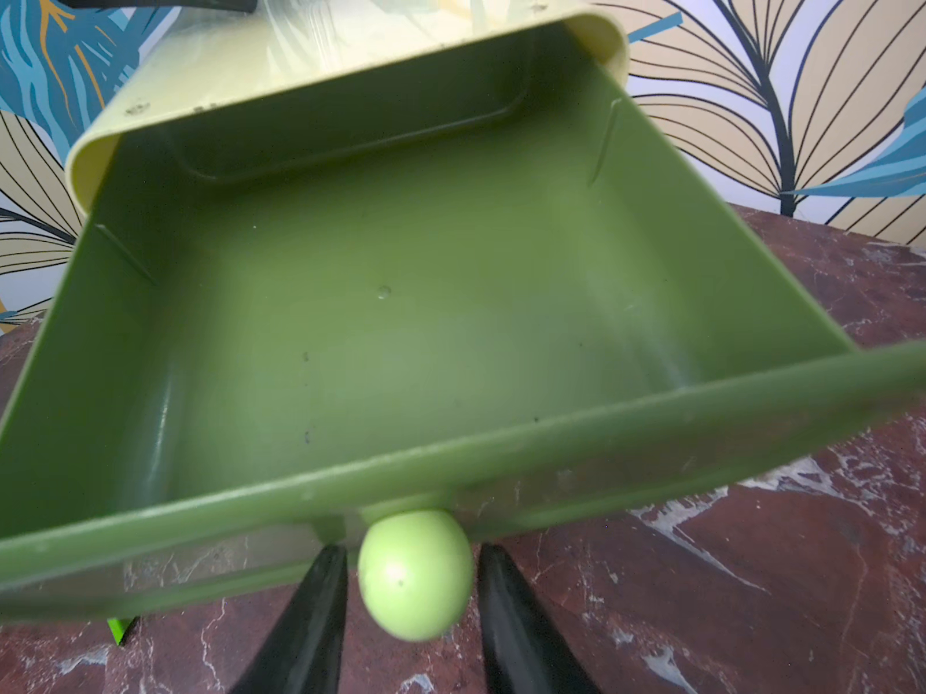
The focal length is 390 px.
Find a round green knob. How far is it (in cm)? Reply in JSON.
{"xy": [414, 574], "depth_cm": 7.6}
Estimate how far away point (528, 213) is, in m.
0.156
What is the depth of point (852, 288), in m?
0.315
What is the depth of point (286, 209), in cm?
18.0
